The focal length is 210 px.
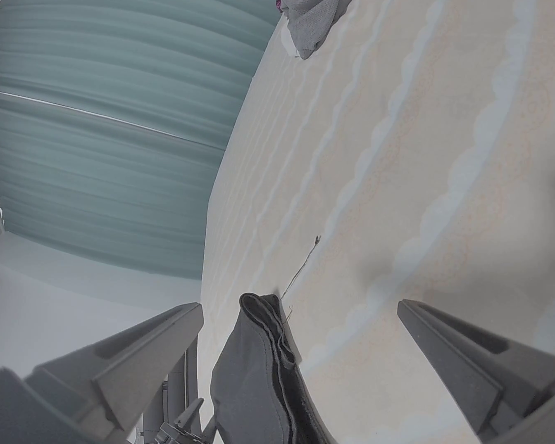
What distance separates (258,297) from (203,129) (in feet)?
5.080

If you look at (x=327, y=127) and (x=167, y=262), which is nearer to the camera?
(x=327, y=127)

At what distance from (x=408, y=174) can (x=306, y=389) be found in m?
0.194

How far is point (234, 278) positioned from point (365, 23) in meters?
0.473

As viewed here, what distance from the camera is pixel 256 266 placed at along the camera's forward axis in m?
0.334

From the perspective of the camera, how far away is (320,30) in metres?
0.248

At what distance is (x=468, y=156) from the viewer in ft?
0.265

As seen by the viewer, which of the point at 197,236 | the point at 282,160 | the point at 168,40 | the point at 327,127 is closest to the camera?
the point at 327,127

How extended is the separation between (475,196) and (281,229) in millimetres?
214

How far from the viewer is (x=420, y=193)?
0.352 ft

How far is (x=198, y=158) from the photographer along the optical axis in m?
1.603

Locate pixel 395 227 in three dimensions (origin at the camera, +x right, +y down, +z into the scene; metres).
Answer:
(0.072, 0.004, 0.120)

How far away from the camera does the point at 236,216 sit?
1.737 ft

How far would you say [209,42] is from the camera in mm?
1100

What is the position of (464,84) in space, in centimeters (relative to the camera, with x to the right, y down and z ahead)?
(10.7, -7.7, 8.0)

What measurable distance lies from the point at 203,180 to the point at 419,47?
5.844 ft

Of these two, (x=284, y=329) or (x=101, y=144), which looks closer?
(x=284, y=329)

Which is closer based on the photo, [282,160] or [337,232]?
[337,232]

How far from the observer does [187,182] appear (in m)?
1.707

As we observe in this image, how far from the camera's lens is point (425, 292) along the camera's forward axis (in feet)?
0.312

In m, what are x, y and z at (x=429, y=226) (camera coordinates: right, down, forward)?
(0.081, 0.004, 0.099)

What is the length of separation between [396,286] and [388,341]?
0.033 metres

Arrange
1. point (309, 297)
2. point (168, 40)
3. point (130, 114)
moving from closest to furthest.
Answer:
point (309, 297) → point (168, 40) → point (130, 114)
